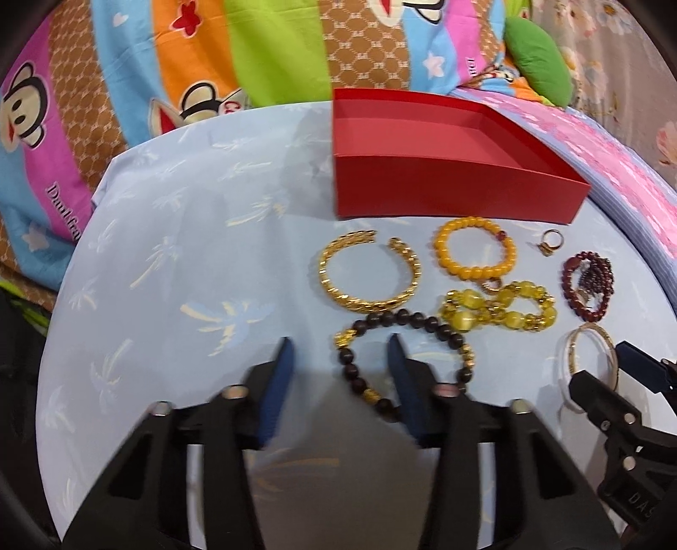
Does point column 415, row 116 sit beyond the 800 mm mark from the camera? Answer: No
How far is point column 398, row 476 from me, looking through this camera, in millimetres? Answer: Estimated at 85 mm.
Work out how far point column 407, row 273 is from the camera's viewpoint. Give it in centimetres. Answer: I'd estimate 15.2 cm.
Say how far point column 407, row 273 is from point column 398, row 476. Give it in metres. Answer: About 0.111 m apart.
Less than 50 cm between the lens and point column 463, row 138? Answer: Yes
